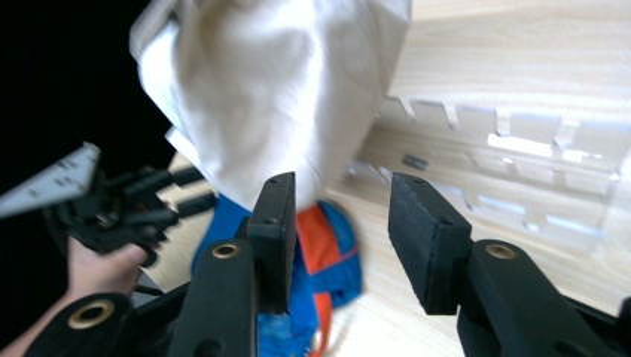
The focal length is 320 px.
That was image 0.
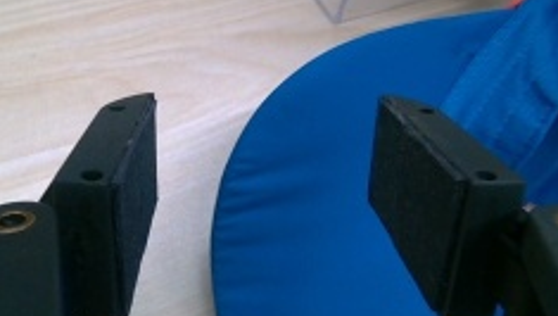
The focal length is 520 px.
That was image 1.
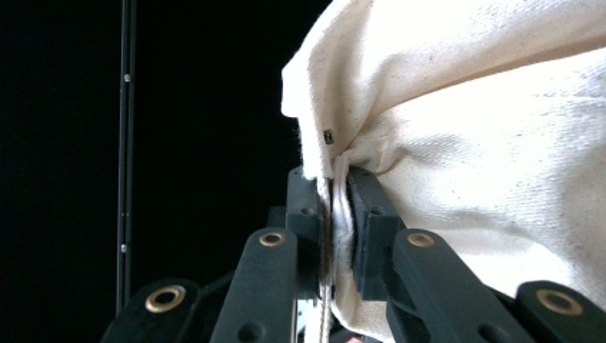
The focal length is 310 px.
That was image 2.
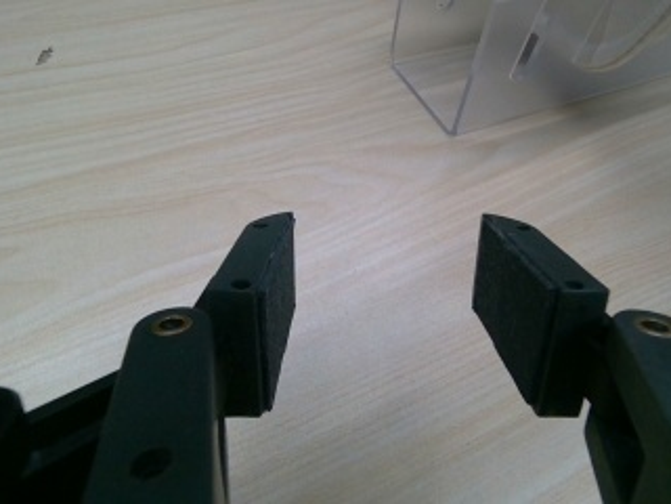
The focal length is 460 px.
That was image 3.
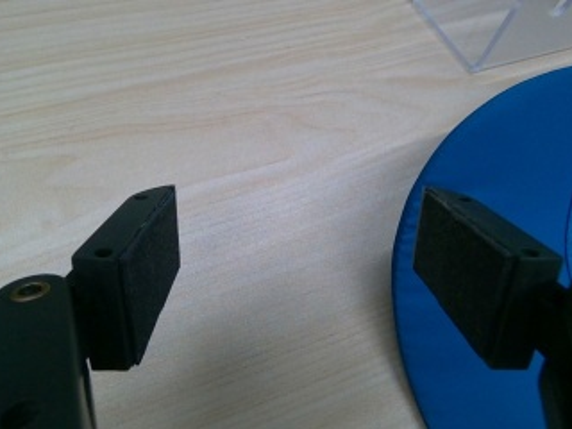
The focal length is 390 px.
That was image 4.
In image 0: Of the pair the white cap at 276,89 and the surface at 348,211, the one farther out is the surface at 348,211.
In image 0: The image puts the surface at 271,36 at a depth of 6.5 in.
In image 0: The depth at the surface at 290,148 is 7.5 in.
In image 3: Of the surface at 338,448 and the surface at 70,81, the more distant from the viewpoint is the surface at 70,81.
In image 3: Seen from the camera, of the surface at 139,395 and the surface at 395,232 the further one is the surface at 395,232.
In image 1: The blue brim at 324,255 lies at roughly 6.2 in from the camera.
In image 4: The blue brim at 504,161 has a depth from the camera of 5.2 in.
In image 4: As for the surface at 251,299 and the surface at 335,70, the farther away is the surface at 335,70.
